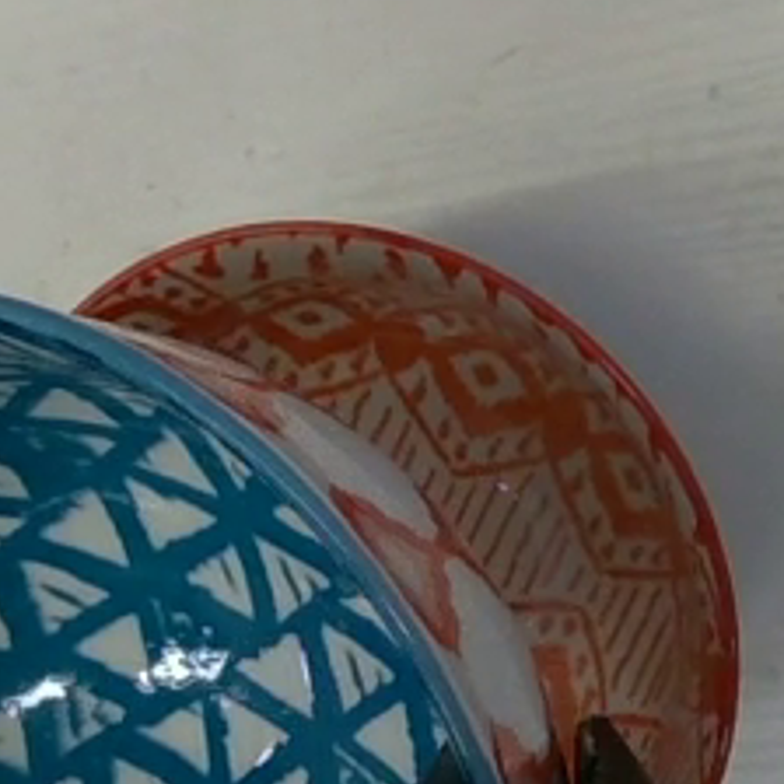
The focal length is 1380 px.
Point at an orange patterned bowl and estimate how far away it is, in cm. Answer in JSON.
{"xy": [530, 442], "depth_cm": 17.7}
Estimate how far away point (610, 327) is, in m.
0.229
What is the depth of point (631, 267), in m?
0.225
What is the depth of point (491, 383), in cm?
17.9
